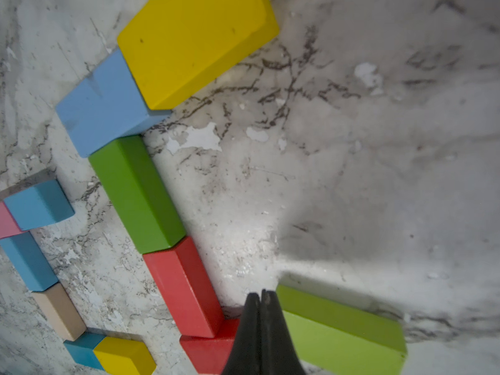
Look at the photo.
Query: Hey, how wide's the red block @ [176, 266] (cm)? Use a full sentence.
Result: To fit around the red block @ [176, 266], the fingers should spread 3.1 centimeters.
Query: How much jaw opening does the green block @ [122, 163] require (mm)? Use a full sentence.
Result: The width of the green block @ [122, 163] is 31 millimeters.
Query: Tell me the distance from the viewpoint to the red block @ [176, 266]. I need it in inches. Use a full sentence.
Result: From the viewpoint of this photo, the red block @ [176, 266] is 4.7 inches away.
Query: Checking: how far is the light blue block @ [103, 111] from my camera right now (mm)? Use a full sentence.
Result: The light blue block @ [103, 111] has a depth from the camera of 102 millimeters.
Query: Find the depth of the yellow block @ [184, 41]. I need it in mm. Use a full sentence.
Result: The camera is separated from the yellow block @ [184, 41] by 77 millimeters.
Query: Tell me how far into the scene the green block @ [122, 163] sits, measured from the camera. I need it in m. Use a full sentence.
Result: Relative to the camera, the green block @ [122, 163] sits at a depth of 0.109 meters.
